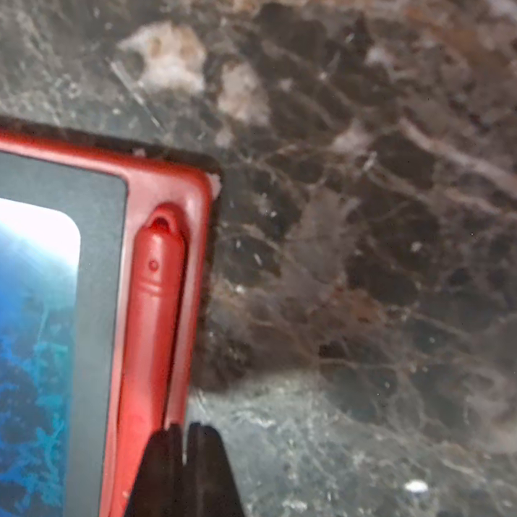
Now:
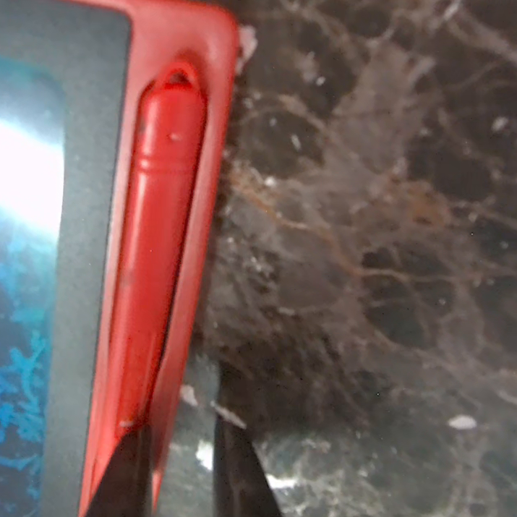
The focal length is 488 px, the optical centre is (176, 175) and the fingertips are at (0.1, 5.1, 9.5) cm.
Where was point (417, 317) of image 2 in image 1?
[368, 398]
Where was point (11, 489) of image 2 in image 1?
out of view
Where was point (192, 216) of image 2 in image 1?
[180, 326]
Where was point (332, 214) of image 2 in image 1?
[291, 314]
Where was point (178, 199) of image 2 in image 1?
[169, 313]
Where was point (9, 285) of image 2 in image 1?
[35, 376]
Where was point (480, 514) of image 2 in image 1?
out of view
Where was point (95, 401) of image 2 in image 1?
[106, 473]
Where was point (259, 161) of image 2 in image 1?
[230, 273]
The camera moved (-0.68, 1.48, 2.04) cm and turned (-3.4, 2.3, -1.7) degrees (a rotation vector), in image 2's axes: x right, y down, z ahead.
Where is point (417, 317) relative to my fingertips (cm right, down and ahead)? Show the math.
Match in image 1: (368, 398)
Lens distortion: small
With the camera's turn undone = (368, 398) rotated by (3.4, -2.3, 1.7) degrees = (335, 366)
Disparity in x = 335 - 417 = -82 px
Pixels from centre = 335 - 176 = 159 px
Depth = (focal length * move right - pixels from centre * move ahead) / disparity = (488 * (-0.68) - 159 * 2.04) / (-82) = (-331.84 - 324.36) / (-82) = -656.2 / (-82) = 8.0 cm
Right of the camera = (x - centre x) * depth / focal length = (417 - 176) * 8.0 / 488 = 4.0 cm
Down from the camera = (y - centre y) * depth / focal length = (317 - 175) * 8.0 / 488 = 2.3 cm
Offset = (right, down, depth) - fingertips = (4.0, 2.3, 8.0) - (0.1, 5.1, 9.5) = (3.9, -2.8, -1.5) cm
Between the fingers? no
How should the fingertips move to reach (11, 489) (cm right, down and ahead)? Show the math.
Match in image 1: out of view, so can't triangulate
Depth: about 10.9 cm
Right of the camera: about -3.7 cm
Down from the camera: about 6.6 cm
Offset = (right, down, depth) - fingertips = (-3.7, 6.6, 10.9) - (0.1, 5.1, 9.5) = (-3.8, 1.5, 1.4) cm
Between the fingers? no
